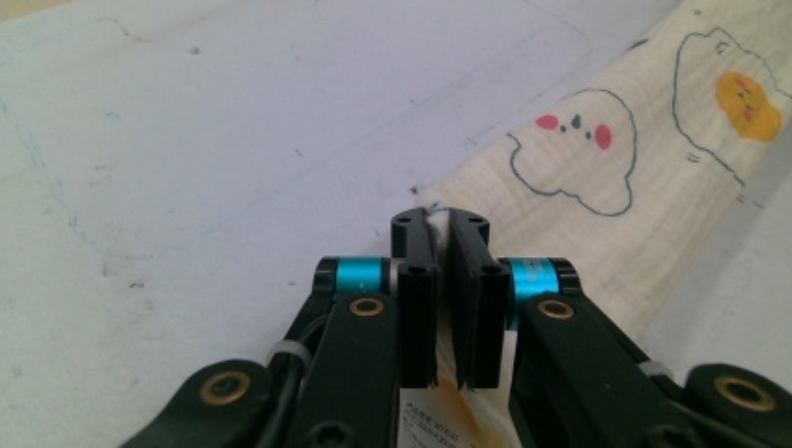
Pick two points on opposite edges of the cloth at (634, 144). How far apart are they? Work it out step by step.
True size ≈ 7.9 cm
Edges: (590, 83), (704, 240)
Apparent size = √((704 − 590)² + (240 − 83)²) = 194 px
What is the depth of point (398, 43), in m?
0.239
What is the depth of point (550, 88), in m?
0.221
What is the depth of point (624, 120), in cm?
15.5
